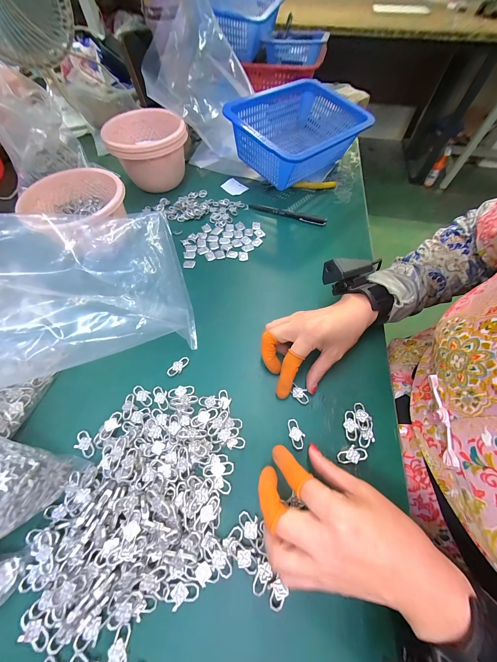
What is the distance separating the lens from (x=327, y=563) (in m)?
0.17

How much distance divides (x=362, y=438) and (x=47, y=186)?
0.59 metres

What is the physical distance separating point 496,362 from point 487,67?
198.4 centimetres

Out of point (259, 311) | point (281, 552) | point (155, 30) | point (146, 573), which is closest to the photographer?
point (281, 552)

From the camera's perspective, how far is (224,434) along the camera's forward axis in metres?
0.26

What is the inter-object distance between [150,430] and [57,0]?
2.911ft

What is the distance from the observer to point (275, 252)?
418mm

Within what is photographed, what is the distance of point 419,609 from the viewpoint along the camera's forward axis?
15.9 cm

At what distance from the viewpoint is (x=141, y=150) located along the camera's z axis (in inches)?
16.34

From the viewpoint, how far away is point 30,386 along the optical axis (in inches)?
11.12

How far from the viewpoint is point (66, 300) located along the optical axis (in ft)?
0.97

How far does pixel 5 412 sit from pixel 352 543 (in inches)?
14.33

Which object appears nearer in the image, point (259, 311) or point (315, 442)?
point (315, 442)

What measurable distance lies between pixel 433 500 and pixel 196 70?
2.790 feet

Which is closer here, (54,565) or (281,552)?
(281,552)

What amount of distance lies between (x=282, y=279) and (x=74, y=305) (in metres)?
0.30

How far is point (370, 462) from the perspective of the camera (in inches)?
9.82

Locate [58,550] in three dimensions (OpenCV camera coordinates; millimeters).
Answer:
(-173, 199, 214)

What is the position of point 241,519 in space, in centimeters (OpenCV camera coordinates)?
(-0.7, 18.3, 22.9)

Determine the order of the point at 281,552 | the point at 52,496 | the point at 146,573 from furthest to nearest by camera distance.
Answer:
the point at 52,496
the point at 146,573
the point at 281,552

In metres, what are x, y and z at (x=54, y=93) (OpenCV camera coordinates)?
(-0.479, -0.588, 0.584)

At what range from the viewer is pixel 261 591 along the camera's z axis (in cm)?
20.2

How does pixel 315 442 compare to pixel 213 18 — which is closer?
pixel 315 442
